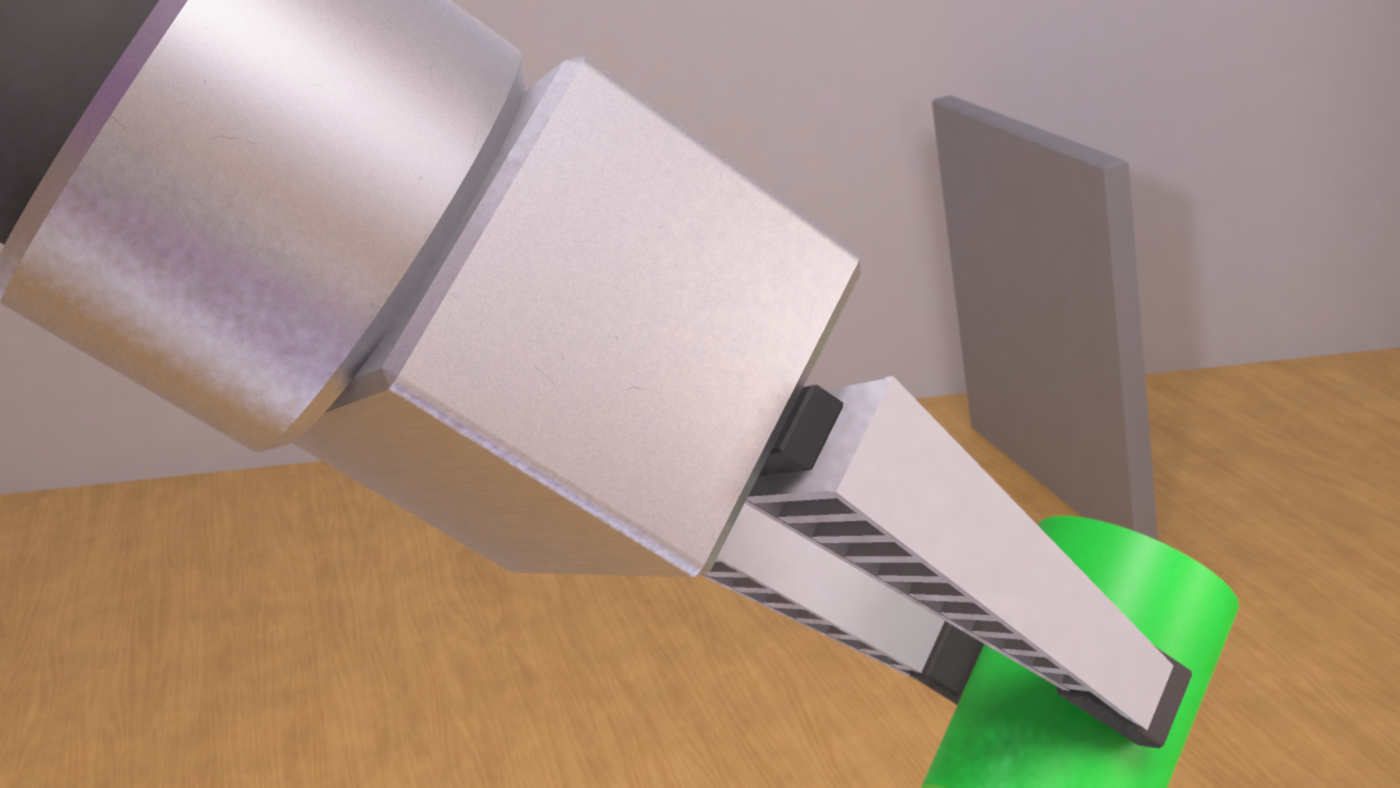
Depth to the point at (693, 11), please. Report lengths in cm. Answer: 238.2 cm.
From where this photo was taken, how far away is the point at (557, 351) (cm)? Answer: 22.2 cm.
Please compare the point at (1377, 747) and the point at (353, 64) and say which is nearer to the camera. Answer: The point at (353, 64).
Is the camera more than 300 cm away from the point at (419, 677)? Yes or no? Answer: No.
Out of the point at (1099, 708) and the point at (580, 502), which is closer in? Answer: The point at (580, 502).
